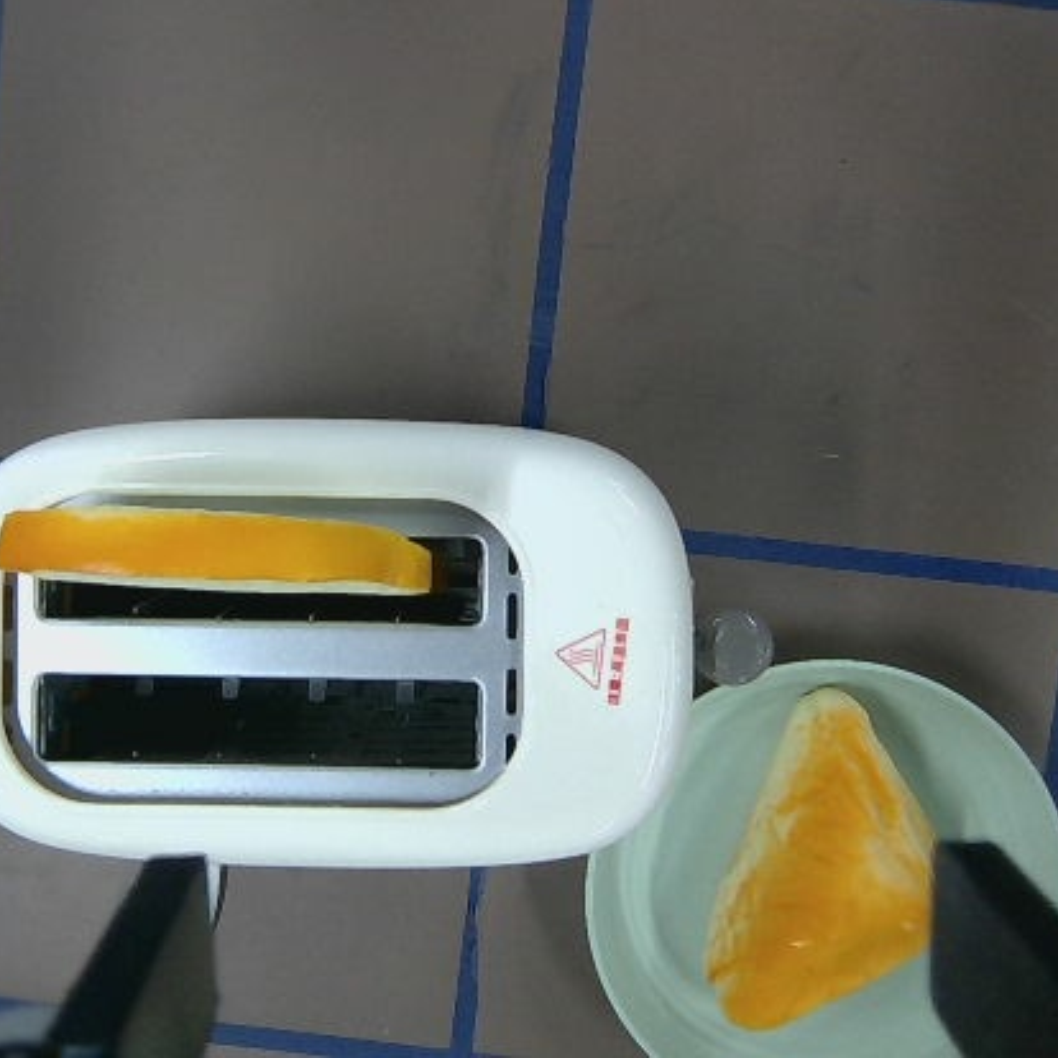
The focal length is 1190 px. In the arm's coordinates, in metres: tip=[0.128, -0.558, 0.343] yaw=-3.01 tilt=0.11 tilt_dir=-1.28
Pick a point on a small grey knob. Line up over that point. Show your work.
Small grey knob: at (737, 642)
Where the gripper would land: (531, 643)
Offset right in the image: about 0.064 m
Offset up in the image: about -0.005 m
Image right, in the arm's axes = (cos(yaw), sin(yaw)) = (cos(-3.01), sin(-3.01)) = (-0.991, -0.131)
Image up, in the arm's axes = (-sin(yaw), cos(yaw)) = (0.131, -0.991)
Move = offset right * image right + offset up * image up = 0.064 * (-0.991, -0.131) + (-0.005) * (0.131, -0.991) = (-0.064, -0.003) m
Target = tip + move = (0.128, -0.558) + (-0.064, -0.003) = (0.064, -0.561) m
Distance to move = sqrt((-0.064)^2 + (-0.003)^2) = 0.064 m
Lined up already (within 0.02 m)? 0.064 >= 0.02, so no
